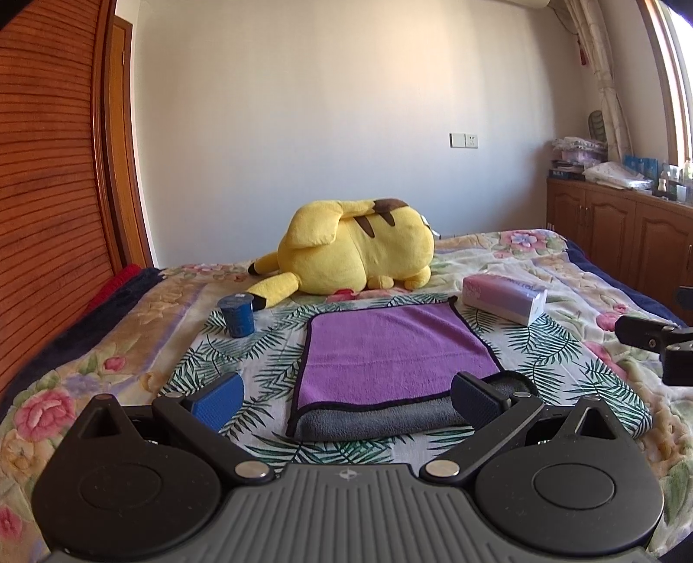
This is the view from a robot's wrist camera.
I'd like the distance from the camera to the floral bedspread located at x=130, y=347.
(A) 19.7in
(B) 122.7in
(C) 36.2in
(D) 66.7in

A

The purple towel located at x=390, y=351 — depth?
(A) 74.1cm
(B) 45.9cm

B

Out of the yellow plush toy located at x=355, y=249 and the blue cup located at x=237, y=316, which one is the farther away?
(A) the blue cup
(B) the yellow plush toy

B

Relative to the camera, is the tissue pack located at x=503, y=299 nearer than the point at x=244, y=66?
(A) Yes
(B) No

A

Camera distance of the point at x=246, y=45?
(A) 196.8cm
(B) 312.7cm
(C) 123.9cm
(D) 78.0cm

C

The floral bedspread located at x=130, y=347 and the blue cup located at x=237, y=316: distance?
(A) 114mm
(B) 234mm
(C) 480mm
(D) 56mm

B

